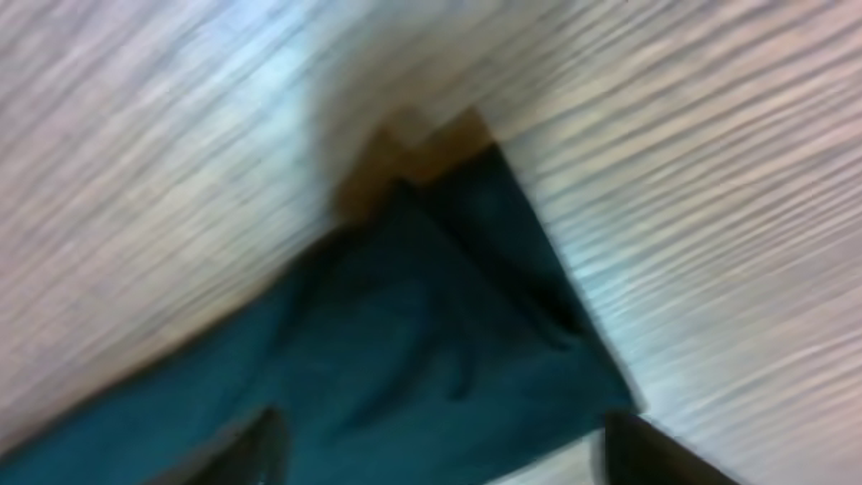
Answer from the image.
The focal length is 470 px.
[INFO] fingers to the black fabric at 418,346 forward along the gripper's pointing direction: 4 in
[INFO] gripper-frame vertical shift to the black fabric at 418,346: Down: 2 in
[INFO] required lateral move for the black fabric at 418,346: Left
